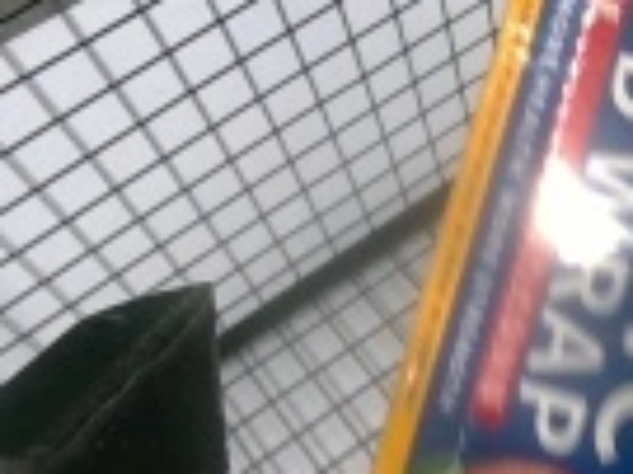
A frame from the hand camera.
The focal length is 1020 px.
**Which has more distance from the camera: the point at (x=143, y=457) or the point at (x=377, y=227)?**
point at (x=377, y=227)

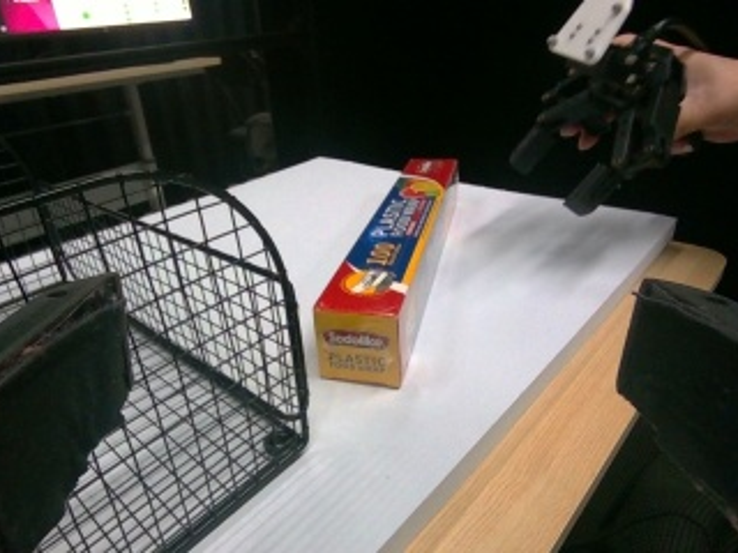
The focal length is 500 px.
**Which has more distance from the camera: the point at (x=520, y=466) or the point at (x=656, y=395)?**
point at (x=520, y=466)

